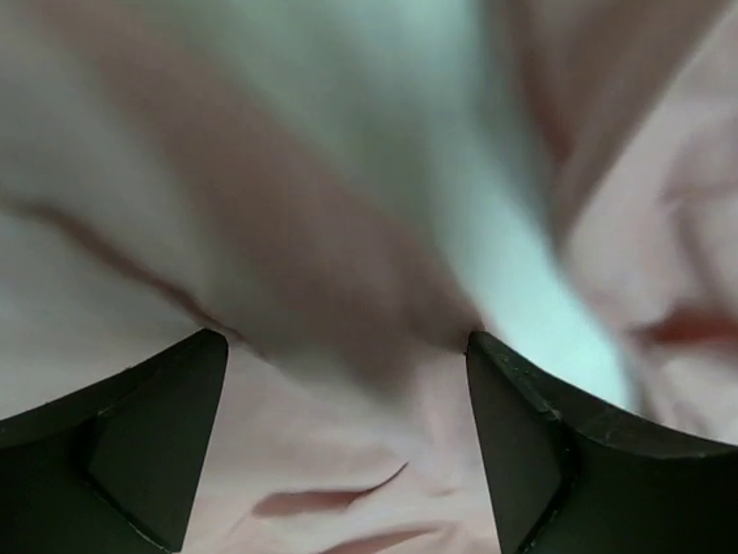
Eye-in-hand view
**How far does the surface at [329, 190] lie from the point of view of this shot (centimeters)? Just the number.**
11.6

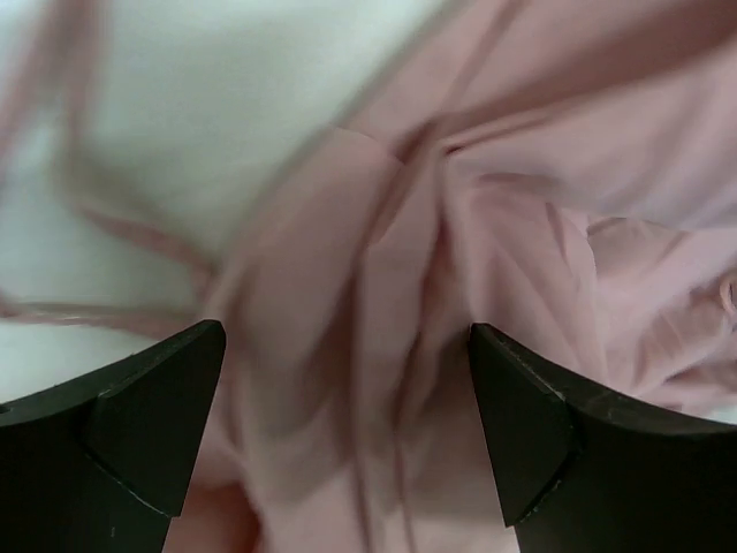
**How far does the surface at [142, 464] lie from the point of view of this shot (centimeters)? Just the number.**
9.7

